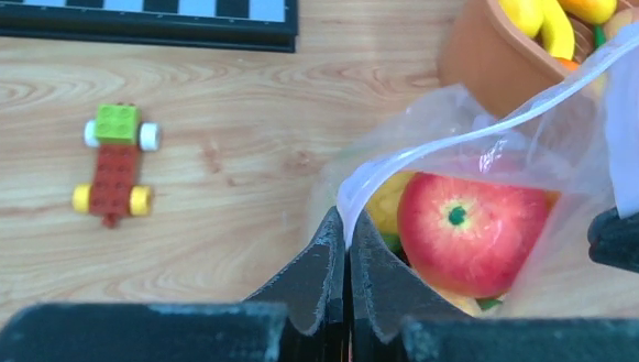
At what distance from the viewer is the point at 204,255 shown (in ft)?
1.501

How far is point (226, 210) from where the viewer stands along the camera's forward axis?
0.473 meters

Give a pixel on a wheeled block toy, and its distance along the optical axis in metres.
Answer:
[114,164], 0.442 metres

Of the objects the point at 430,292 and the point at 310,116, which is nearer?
the point at 430,292

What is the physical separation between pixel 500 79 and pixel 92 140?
1.268 ft

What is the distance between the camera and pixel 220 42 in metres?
0.517

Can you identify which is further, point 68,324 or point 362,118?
point 362,118

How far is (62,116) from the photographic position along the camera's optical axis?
18.81 inches

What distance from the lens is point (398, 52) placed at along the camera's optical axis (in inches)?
21.80

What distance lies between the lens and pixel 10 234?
0.441 m

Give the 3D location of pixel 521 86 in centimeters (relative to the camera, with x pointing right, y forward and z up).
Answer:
(18.7, 42.2, 8.7)

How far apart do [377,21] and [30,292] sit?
0.451m

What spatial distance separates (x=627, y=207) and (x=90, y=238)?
434 millimetres

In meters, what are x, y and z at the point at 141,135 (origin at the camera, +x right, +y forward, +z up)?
(-0.167, 0.458, 0.043)

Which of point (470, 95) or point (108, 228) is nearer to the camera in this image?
point (108, 228)

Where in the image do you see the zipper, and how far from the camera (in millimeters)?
(635, 142), 140 millimeters

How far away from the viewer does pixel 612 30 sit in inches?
21.34

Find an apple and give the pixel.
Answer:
(470, 230)

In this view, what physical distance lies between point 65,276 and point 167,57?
9.30 inches

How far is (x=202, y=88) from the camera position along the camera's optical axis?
0.507 meters
